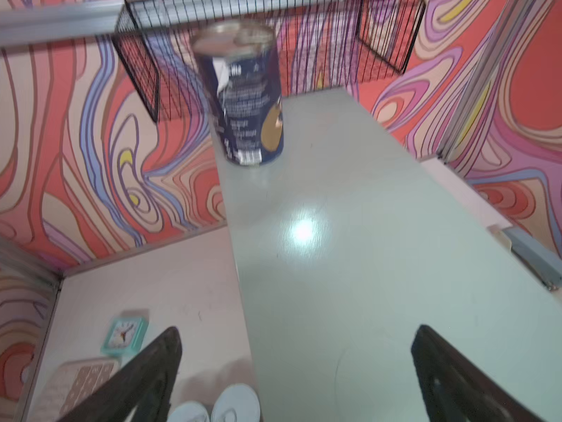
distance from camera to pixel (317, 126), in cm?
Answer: 29.9
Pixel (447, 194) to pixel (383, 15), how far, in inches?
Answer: 17.1
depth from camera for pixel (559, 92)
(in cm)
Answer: 47.1
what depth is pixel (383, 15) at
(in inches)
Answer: 18.1
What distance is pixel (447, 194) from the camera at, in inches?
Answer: 8.6
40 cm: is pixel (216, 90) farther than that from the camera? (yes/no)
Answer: no
